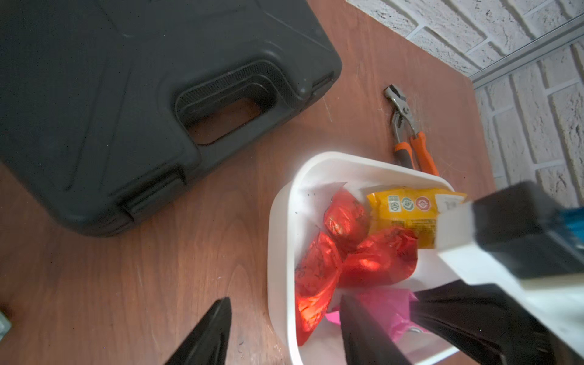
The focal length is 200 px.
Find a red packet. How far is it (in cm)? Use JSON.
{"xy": [347, 218], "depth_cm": 21.0}
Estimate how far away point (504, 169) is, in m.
0.51
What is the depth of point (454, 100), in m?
0.46
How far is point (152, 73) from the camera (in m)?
0.12
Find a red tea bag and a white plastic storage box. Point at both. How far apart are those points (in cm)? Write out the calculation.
Red tea bag: pixel (382, 262), depth ≈ 19.1 cm
White plastic storage box: pixel (307, 194), depth ≈ 22.1 cm
Gap in the image plane ≈ 9.0 cm
Depth gap = 22.1 − 19.1 = 3.0 cm
Total distance = √(gap in the image plane² + depth gap²) = √(9.0² + 3.0²) = 9.5 cm
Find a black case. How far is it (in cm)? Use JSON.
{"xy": [116, 71], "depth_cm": 11.1}
